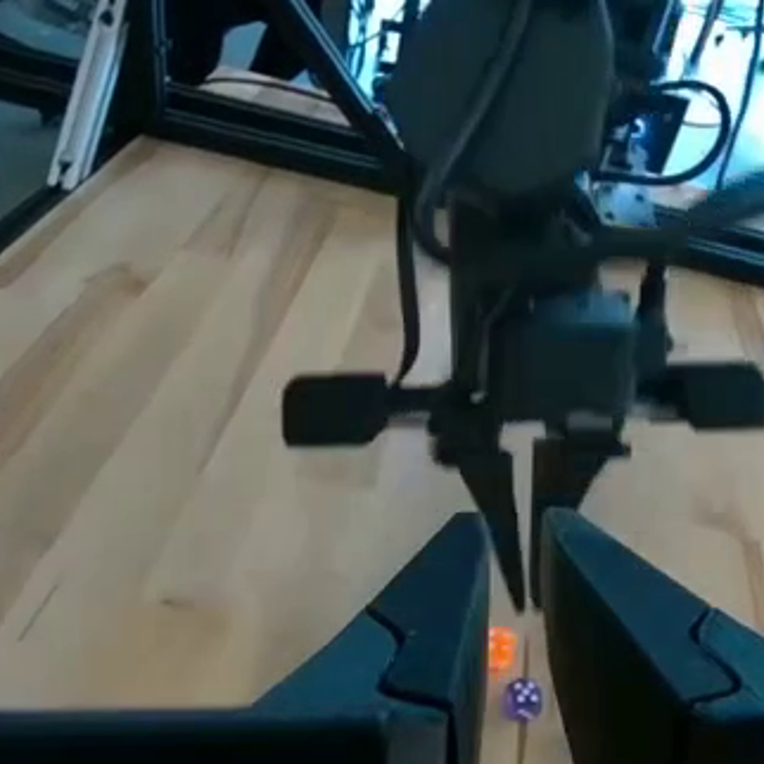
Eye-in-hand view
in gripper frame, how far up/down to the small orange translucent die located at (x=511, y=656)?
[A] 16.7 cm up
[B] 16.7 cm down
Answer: [B] 16.7 cm down
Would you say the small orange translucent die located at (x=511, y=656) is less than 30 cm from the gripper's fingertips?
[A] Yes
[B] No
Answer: [A] Yes
